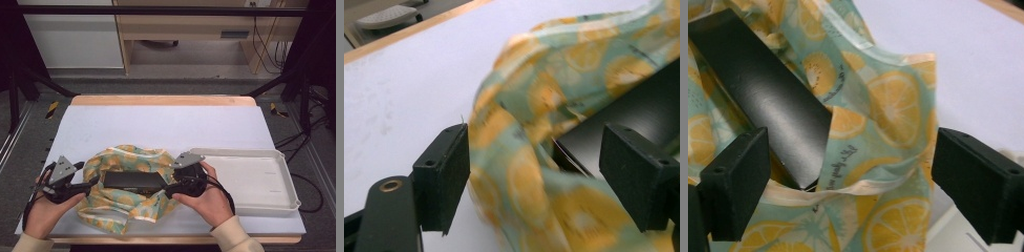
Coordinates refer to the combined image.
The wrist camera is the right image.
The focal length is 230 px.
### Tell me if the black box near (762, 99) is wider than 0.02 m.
Yes

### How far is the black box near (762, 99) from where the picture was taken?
I'd say 160 mm.

